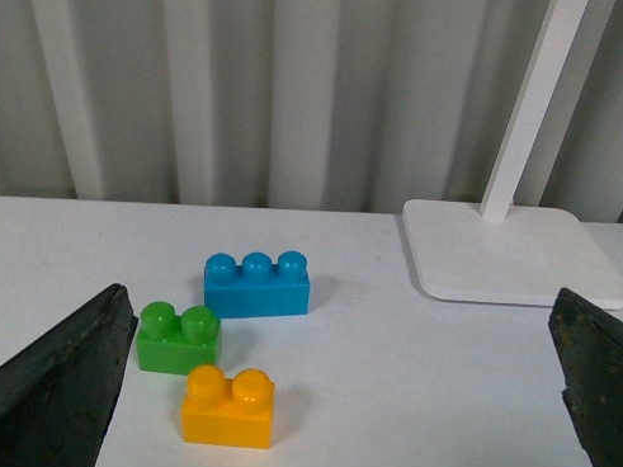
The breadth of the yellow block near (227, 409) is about 0.06 m.
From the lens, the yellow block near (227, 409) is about 0.35 m away.
